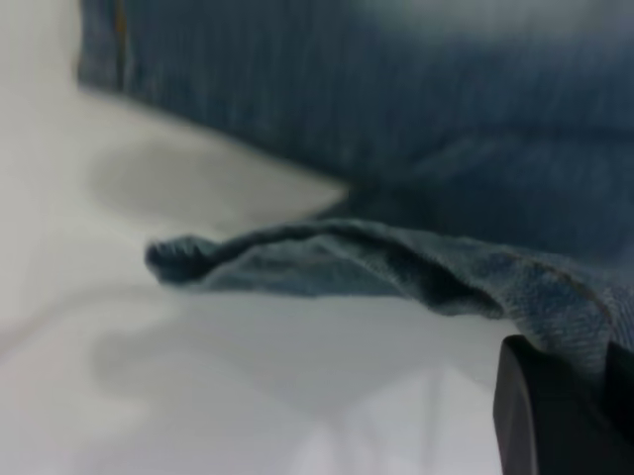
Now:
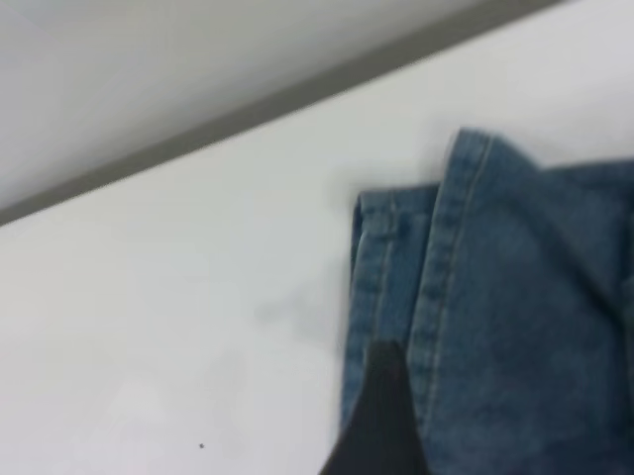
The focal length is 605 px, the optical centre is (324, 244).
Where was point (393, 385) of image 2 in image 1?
on the gripper
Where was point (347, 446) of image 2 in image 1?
on the gripper
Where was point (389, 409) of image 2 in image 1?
on the gripper
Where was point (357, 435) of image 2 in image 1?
on the gripper
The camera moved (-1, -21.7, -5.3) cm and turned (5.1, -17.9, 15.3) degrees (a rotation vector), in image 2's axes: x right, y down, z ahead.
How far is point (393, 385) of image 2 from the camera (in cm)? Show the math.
Match in image 1: it moves with the camera, so can't triangulate
Depth by eye ≈ 10.5 cm
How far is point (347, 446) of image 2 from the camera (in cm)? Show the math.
Match in image 1: it moves with the camera, so can't triangulate
Depth by eye ≈ 8.8 cm
